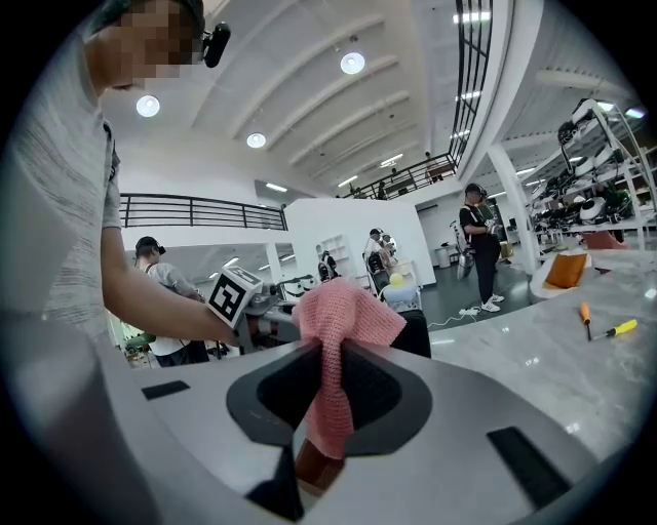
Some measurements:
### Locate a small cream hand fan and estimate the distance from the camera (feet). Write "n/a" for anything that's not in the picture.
n/a

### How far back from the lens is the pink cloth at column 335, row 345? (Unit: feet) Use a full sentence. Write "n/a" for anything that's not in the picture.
Judging by eye, the pink cloth at column 335, row 345 is 0.3 ft from the camera.

